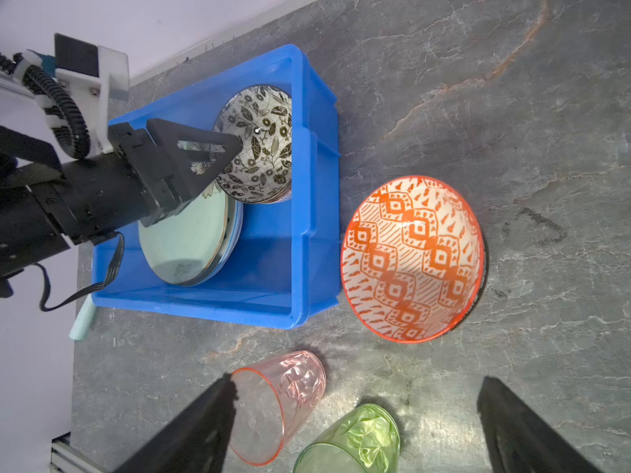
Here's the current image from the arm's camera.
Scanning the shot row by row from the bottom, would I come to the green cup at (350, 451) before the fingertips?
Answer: yes
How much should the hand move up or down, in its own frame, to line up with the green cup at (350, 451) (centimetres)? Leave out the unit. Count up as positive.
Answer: -15.9
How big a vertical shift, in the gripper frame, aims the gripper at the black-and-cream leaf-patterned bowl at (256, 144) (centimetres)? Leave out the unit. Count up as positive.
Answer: 2.9
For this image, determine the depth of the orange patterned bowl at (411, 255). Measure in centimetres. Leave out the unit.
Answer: 25.5
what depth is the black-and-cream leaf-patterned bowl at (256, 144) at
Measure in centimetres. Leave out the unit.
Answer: 34.0
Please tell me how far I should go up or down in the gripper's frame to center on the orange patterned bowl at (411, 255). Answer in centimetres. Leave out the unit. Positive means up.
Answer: -4.2
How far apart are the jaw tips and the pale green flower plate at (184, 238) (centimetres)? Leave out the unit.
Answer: 39.6
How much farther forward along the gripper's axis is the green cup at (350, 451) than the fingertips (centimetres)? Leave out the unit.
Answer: 6.5
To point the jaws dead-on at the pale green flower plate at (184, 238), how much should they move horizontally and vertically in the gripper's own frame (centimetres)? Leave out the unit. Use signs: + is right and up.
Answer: [-24.4, -9.4]
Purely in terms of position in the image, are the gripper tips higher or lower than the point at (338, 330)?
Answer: lower
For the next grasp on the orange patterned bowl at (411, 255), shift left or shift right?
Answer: right
